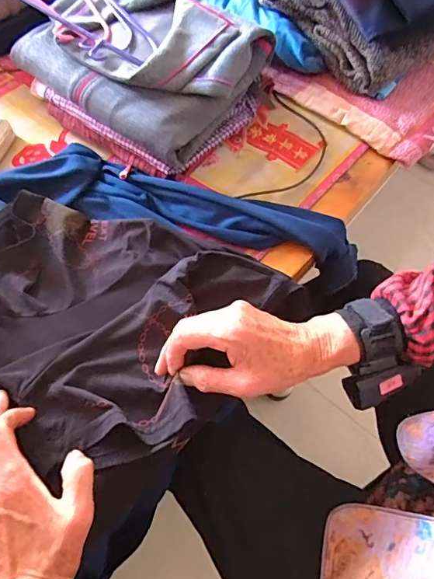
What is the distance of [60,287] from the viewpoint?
19.00 inches

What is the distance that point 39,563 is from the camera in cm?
33.7

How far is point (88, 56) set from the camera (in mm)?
517

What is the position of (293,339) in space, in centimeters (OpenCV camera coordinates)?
(6.9, 4.1, 39.5)

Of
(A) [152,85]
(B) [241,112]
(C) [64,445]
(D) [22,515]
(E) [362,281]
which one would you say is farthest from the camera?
(E) [362,281]

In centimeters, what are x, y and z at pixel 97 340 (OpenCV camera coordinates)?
(-11.7, 4.7, 44.5)

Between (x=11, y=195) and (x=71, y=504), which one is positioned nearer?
(x=71, y=504)

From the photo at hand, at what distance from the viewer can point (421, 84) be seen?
23.37 inches

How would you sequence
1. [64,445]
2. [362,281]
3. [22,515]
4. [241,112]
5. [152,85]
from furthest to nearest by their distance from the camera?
[362,281], [241,112], [152,85], [64,445], [22,515]

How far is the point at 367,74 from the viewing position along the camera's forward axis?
0.55m

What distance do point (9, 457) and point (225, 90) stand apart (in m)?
0.42

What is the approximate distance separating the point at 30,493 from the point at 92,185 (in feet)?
1.14

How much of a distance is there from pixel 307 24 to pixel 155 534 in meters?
1.05

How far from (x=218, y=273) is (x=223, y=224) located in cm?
6.4

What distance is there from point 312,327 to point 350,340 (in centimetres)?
3.6

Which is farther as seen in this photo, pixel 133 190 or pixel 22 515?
pixel 133 190

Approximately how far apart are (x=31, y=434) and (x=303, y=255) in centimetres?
32.6

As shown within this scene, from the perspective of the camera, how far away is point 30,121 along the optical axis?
2.032 ft

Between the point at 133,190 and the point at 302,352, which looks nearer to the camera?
the point at 302,352

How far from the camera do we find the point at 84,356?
0.44m

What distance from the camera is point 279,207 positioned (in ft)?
1.69

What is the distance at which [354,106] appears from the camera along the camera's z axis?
57.6cm

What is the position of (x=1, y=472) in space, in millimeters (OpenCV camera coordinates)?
(-160, 134, 350)
